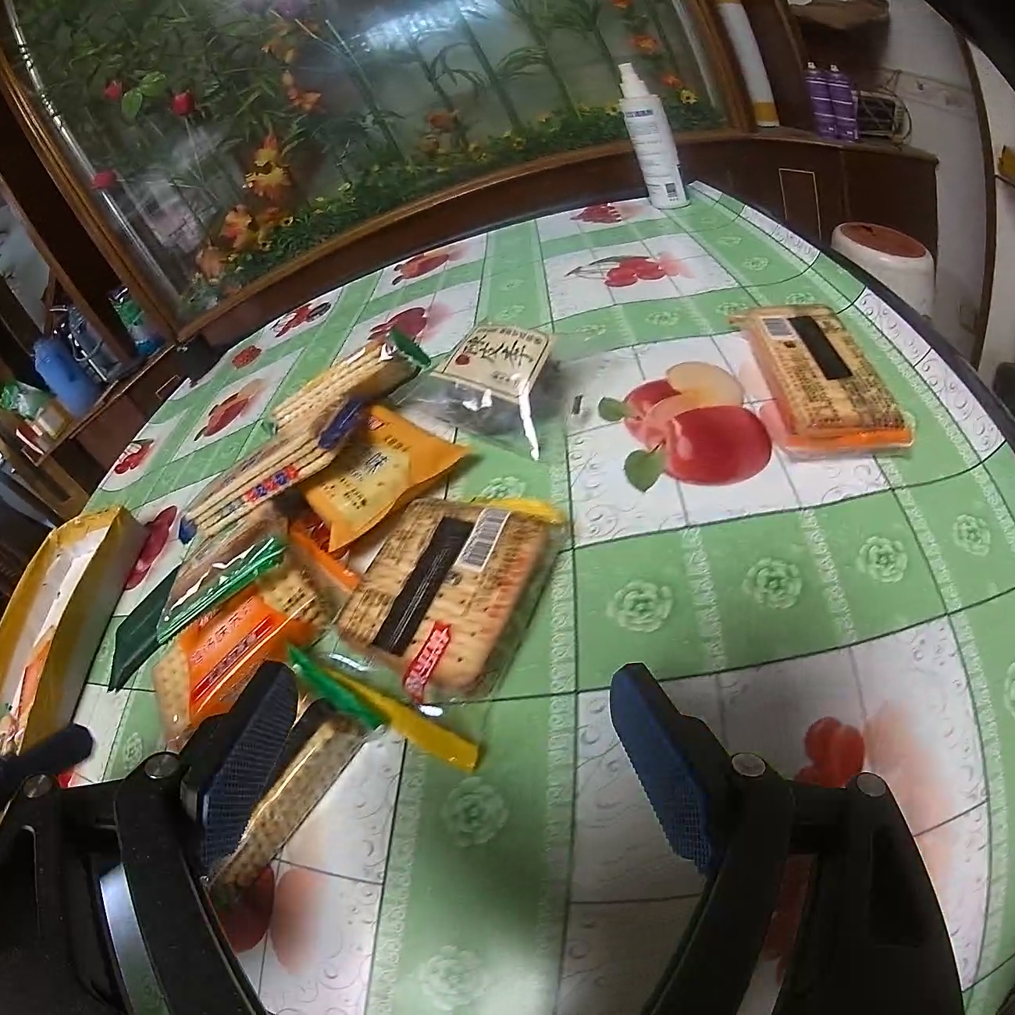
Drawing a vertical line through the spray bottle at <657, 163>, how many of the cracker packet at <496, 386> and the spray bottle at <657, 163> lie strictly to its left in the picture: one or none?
One

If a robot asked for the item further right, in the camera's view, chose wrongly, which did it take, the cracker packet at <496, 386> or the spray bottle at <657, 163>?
The cracker packet

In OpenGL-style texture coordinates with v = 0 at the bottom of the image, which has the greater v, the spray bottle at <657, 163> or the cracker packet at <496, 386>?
The spray bottle

